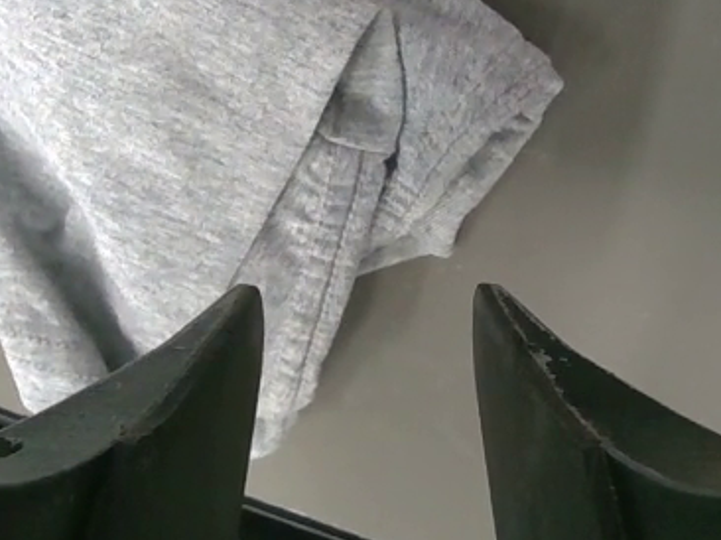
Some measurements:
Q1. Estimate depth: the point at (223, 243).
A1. Approx. 17.9 centimetres

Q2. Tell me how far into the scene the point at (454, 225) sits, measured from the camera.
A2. Approx. 18.1 centimetres

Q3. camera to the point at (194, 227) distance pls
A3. Approx. 17.9 centimetres

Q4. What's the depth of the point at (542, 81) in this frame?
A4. Approx. 14.3 centimetres

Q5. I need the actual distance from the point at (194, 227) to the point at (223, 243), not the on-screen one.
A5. Approx. 0.8 centimetres

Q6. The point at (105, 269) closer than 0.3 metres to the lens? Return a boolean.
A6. True

